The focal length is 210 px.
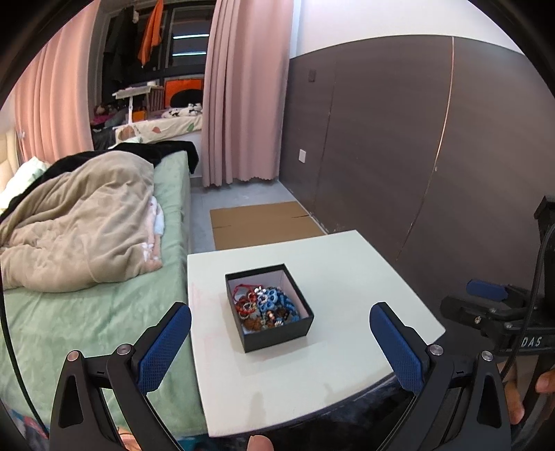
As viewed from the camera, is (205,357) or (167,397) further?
(205,357)

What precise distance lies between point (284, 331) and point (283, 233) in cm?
105.0

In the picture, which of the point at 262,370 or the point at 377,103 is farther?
the point at 377,103

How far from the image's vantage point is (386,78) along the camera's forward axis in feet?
2.08

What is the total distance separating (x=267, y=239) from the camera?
49.24 inches

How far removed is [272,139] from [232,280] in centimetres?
157.7

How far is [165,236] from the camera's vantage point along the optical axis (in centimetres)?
50.0

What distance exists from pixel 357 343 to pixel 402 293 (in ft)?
0.56

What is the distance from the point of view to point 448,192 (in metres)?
0.54

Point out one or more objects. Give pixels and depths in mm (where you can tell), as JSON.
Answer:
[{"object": "beige blanket", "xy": [79, 222]}, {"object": "bed", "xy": [87, 295]}, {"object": "dark panelled wall", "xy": [416, 156], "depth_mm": 641}, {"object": "white table", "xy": [347, 277], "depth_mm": 427}, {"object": "small black square box", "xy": [277, 336], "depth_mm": 281}]

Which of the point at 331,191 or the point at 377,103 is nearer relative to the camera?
the point at 377,103

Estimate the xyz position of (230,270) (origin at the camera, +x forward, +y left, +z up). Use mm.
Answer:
(420, 98, -59)

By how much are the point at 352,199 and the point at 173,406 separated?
1101 mm

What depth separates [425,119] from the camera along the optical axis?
547 mm

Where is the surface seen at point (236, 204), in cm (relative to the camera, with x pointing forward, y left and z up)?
(156.0, 32.0, 27.1)

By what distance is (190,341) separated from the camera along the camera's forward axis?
0.29 meters

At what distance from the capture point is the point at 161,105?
69.03 inches

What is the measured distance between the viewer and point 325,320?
0.34 m
